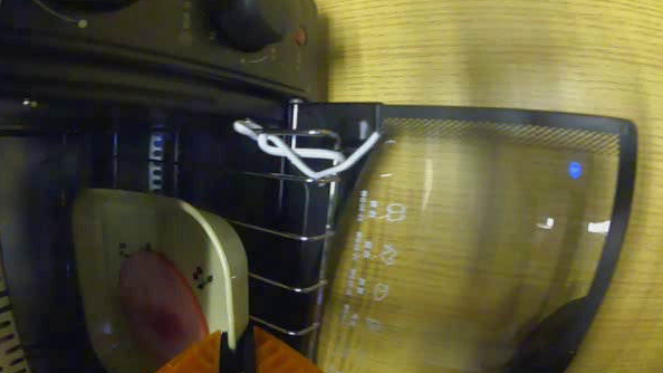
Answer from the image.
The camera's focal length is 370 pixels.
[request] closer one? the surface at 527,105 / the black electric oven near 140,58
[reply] black electric oven near 140,58
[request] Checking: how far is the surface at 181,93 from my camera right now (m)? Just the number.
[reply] 0.103
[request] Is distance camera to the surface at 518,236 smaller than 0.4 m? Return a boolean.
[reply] true
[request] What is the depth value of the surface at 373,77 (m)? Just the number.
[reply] 0.188
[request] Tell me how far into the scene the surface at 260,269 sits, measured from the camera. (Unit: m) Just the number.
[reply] 0.163
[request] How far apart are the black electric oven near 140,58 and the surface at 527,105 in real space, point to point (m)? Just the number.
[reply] 0.166
